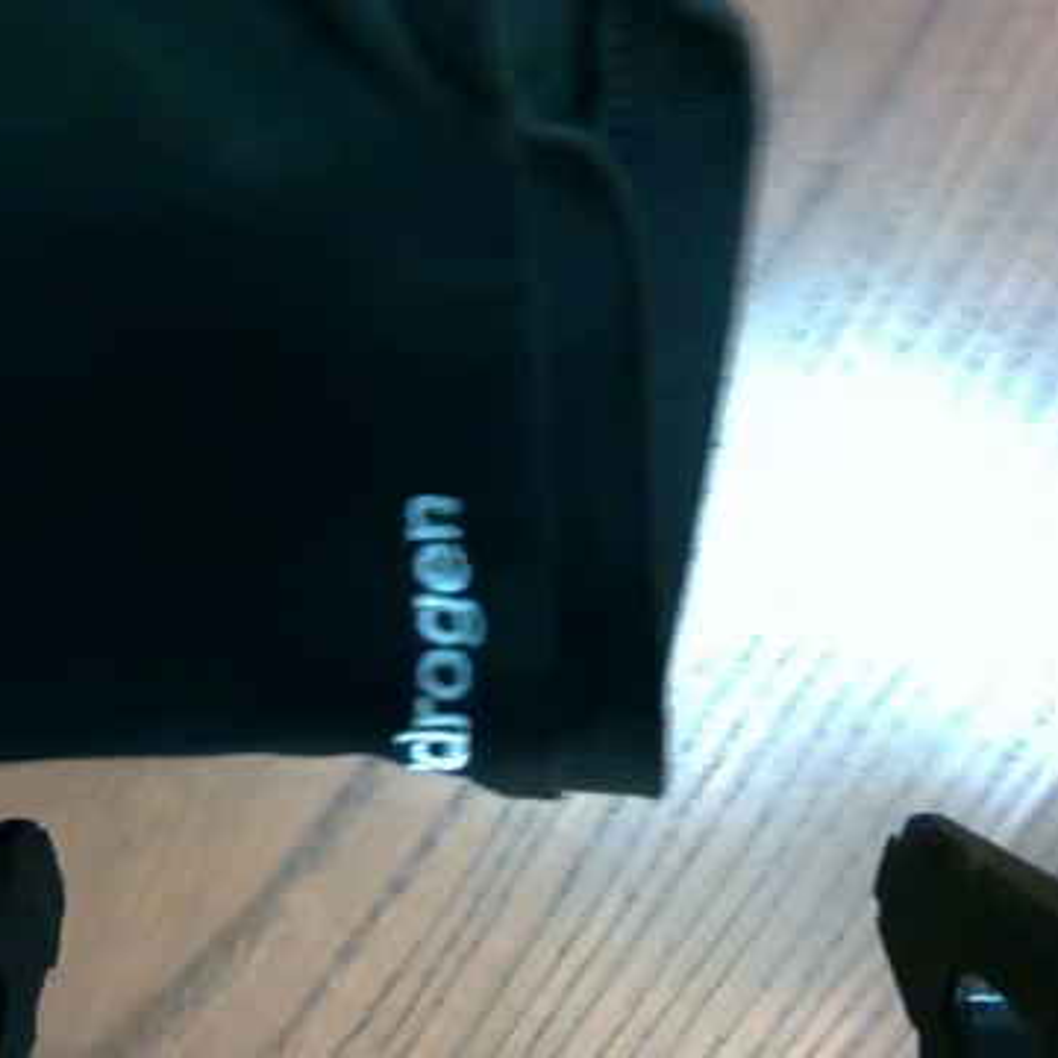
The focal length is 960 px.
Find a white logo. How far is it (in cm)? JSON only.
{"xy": [451, 621], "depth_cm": 12.3}
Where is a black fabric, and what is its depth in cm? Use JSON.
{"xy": [130, 336], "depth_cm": 11.8}
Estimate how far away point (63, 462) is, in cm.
12.1
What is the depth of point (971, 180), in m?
0.130
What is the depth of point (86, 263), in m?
0.115
